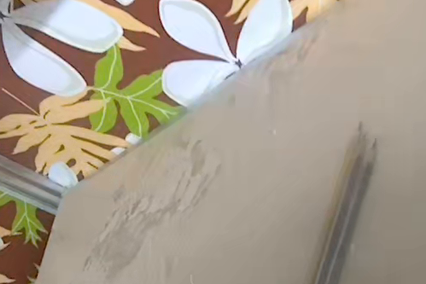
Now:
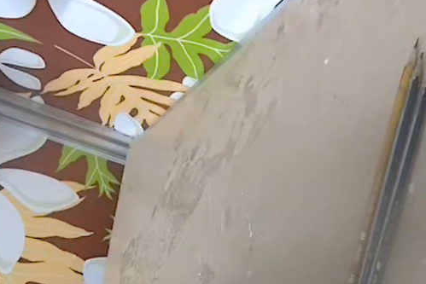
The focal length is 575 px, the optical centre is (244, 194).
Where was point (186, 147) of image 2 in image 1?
[126, 201]
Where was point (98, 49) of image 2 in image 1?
[46, 97]
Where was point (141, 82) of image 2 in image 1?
[84, 133]
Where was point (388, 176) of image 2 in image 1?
[330, 237]
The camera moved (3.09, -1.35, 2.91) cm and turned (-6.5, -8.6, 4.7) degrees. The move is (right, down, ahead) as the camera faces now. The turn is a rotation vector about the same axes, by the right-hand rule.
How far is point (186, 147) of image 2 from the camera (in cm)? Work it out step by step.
Same point in image 1: (126, 201)
Lens distortion: small
Corrected for the turn = (126, 201) rotated by (6.5, 8.6, -4.7) degrees = (212, 142)
Disparity in x = 212 − 186 = 26 px
Pixels from centre = 212 − 244 = -32 px
Depth = (focal length × move right − pixels from centre × move ahead) ÷ disparity = (575 × 3.09 − (-32) × 2.91) ÷ 26 = (1776.75 − (-93.12)) ÷ 26 = 1869.87 ÷ 26 = 71.9 cm
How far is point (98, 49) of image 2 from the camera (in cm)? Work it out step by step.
Same point in image 1: (46, 97)
Lens distortion: small, but non-square pixels can throw off triangulation
Depth by eye ≈ 76.6 cm
